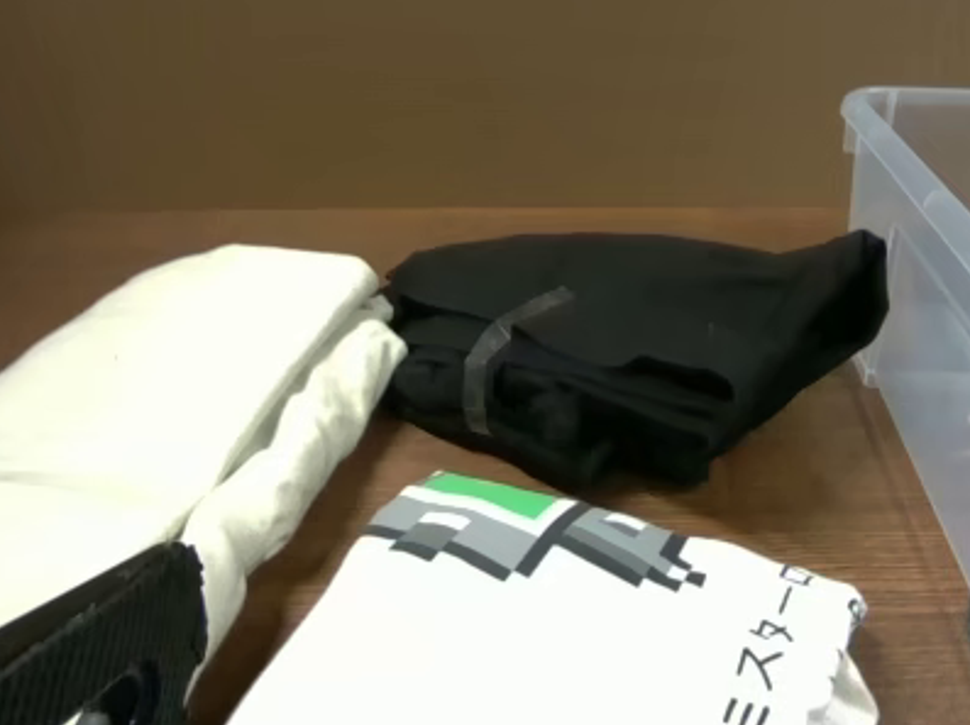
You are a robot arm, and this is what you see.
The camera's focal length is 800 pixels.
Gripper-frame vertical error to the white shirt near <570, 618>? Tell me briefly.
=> Roughly 13.0 cm down.
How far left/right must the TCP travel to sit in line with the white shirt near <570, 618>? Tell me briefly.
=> Close to 0.7 cm left.
